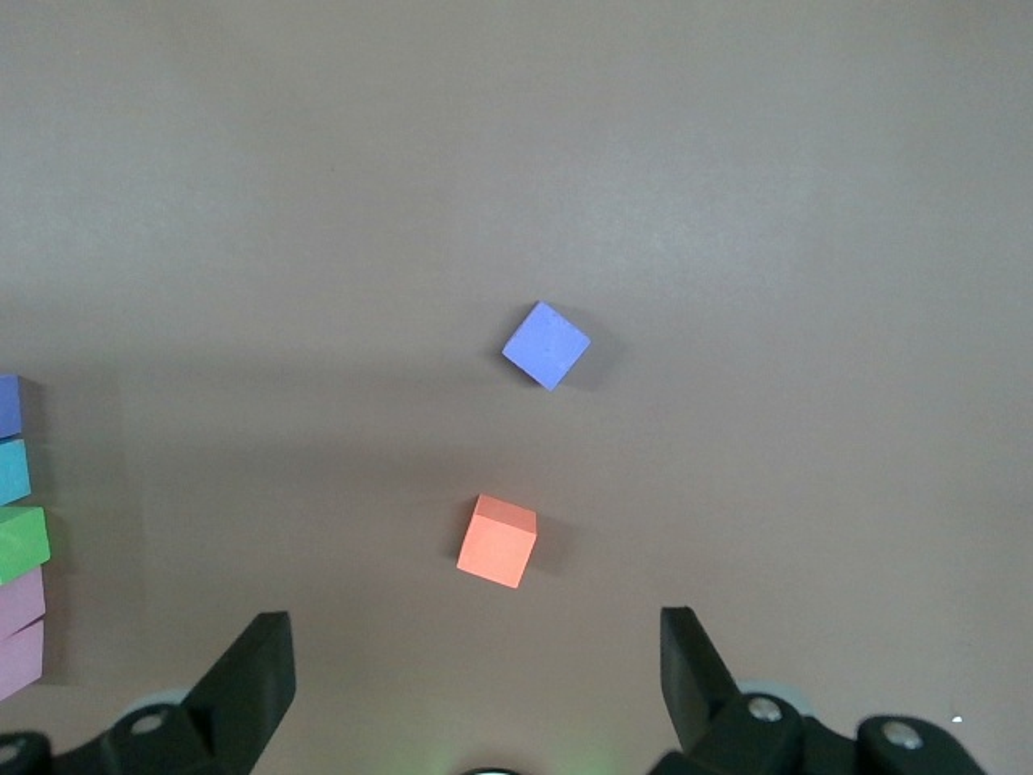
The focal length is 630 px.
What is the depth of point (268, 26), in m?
0.58
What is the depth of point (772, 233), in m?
0.59
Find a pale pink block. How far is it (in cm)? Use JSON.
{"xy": [29, 636], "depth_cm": 67.1}
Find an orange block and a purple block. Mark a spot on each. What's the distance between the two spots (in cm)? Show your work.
Orange block: pixel (504, 528), depth ≈ 59.9 cm
Purple block: pixel (546, 346), depth ≈ 57.0 cm
Offset in the image plane ≈ 17.7 cm
Depth offset = 59.9 - 57.0 = 2.9 cm
Straight-line distance = √(offset in the image plane² + depth offset²) = √(17.7² + 2.9²) = 17.9 cm
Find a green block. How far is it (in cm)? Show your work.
Location: (23, 523)
Edges: (25, 507), (25, 572)
Span in the image = 572 - 507 = 65 px
Actual span ≈ 6.6 cm
Distance from the camera = focal length · actual span / span in the image = 630 · 6.6 / 65 = 64.0 cm
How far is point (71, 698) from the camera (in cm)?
71.1
